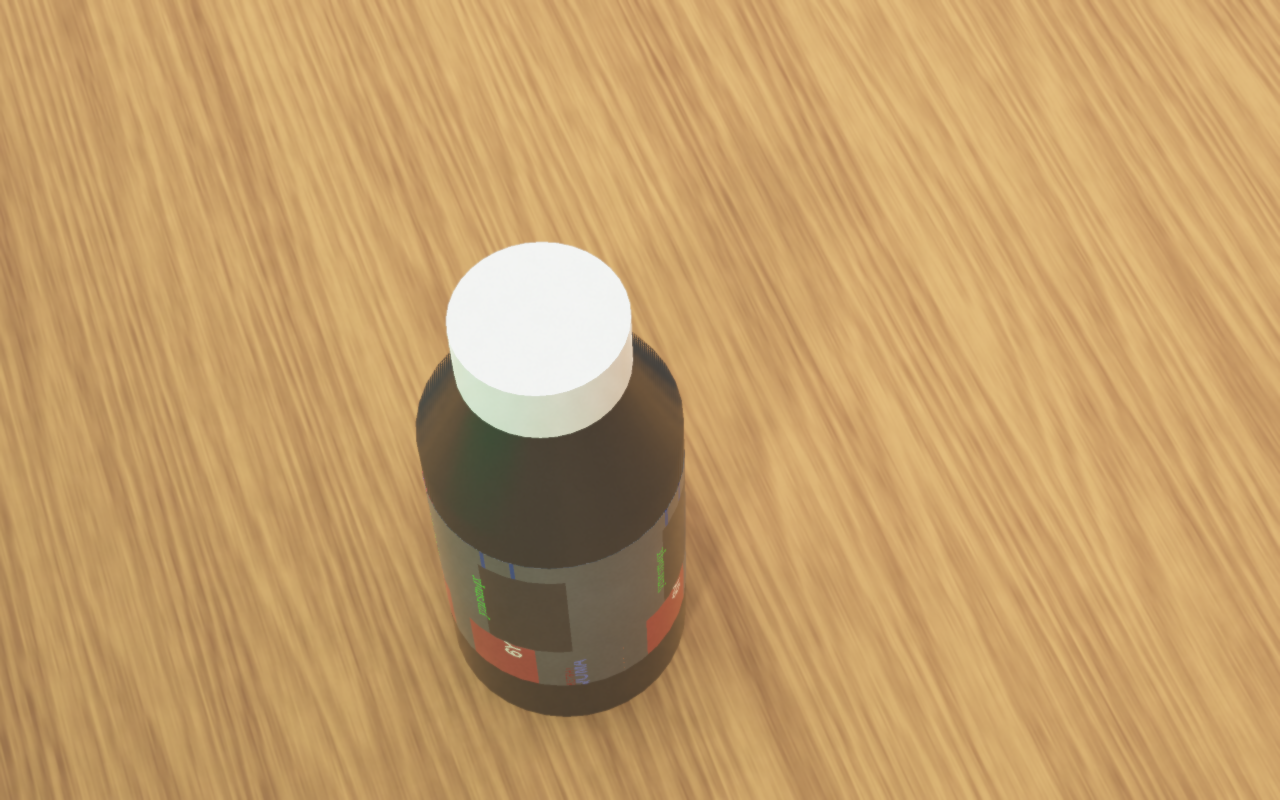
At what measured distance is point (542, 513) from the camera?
38.0 centimetres

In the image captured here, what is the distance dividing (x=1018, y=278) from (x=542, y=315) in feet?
0.54

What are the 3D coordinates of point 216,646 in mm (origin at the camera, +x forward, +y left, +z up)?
(455, 85, -50)

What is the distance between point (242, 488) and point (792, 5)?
0.18 metres

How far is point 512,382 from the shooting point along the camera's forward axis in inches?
14.20

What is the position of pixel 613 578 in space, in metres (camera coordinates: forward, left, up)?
(0.400, 0.005, -0.032)

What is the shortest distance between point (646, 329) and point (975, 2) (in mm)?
121

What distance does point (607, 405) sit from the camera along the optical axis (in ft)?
1.22

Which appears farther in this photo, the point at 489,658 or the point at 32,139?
the point at 32,139

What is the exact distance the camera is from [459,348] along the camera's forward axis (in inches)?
14.34

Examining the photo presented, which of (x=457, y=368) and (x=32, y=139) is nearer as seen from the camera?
(x=457, y=368)

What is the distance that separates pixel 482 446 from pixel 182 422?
0.13 meters

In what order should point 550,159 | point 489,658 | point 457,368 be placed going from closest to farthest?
1. point 457,368
2. point 489,658
3. point 550,159

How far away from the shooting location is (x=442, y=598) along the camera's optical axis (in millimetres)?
460

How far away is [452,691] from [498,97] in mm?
151

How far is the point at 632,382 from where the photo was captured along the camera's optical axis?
14.92 inches

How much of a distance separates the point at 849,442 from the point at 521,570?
0.354 feet

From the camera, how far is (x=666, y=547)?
40.9 centimetres

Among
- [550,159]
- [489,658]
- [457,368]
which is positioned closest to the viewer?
[457,368]

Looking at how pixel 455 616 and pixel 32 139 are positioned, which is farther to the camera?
pixel 32 139

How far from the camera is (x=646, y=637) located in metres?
0.43

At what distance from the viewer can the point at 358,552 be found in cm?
46.6

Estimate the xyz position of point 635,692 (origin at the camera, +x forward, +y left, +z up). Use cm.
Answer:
(44.6, 0.1, -5.8)
